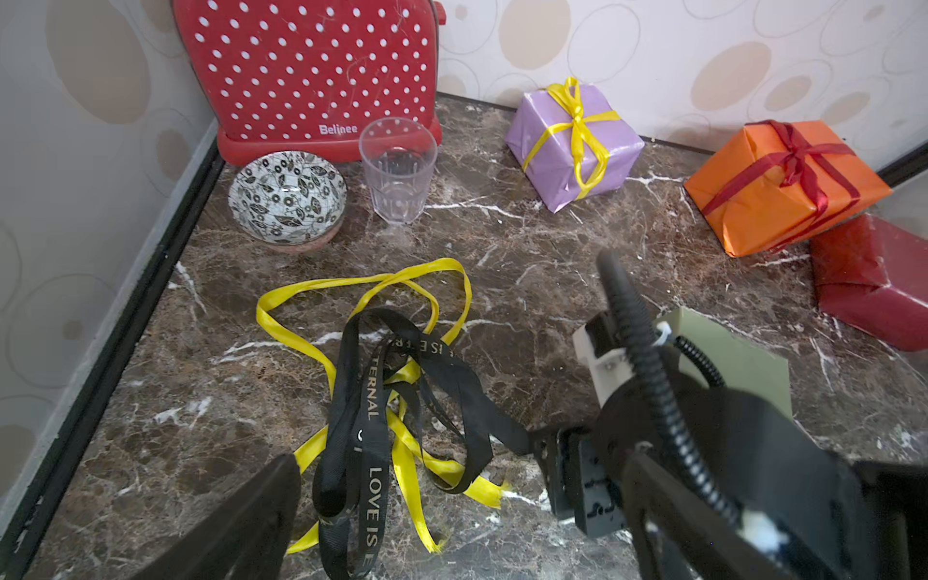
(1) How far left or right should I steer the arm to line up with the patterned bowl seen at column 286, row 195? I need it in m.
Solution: Left: 0.205 m
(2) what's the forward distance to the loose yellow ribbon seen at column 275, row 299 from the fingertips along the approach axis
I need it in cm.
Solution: 23.8 cm
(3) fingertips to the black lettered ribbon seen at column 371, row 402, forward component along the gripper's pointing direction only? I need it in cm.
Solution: 16.4 cm
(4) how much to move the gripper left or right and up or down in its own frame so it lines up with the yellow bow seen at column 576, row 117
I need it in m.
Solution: Right: 0.153 m and up: 0.084 m
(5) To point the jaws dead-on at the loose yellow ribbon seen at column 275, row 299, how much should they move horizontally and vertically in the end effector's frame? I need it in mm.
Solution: Left: 194 mm and down: 75 mm
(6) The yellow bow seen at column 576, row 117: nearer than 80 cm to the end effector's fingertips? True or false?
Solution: True
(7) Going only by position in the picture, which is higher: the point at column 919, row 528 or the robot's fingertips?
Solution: The robot's fingertips
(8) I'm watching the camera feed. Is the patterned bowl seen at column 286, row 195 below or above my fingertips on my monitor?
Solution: Above
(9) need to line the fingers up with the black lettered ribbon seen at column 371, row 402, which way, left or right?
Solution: Left
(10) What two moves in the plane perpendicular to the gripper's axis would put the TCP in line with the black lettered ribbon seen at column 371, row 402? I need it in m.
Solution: Left: 0.082 m and down: 0.138 m
